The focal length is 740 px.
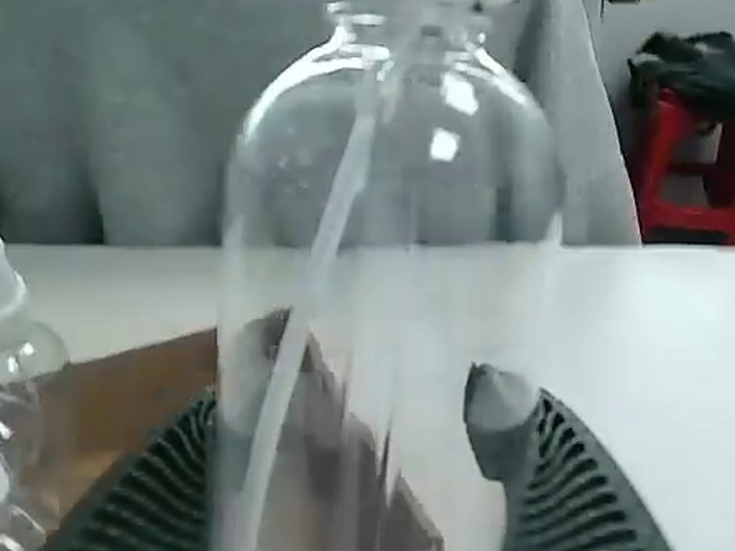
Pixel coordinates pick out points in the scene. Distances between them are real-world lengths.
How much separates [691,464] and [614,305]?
14.5 centimetres

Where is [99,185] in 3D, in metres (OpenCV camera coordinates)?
(-0.181, -0.061, 0.507)

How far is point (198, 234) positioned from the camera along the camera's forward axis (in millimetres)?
516

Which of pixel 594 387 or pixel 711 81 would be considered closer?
pixel 594 387

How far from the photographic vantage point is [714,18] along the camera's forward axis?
1.748 metres

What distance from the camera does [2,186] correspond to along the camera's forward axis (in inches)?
21.11

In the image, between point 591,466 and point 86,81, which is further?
point 86,81

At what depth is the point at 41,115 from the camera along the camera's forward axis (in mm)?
491

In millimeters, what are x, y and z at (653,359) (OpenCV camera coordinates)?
(165, 48, 423)

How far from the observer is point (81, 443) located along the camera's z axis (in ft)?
1.155

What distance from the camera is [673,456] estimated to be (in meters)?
0.354

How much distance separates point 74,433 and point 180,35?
237mm

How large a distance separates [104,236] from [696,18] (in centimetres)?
166.1

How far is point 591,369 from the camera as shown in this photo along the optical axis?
1.366 ft

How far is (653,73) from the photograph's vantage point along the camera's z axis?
59.45 inches

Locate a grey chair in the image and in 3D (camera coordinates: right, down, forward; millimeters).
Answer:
(64, 87), at (-191, -118, 473)

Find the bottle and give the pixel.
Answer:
(385, 285)

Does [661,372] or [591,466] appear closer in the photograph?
[591,466]

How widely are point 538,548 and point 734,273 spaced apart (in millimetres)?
482
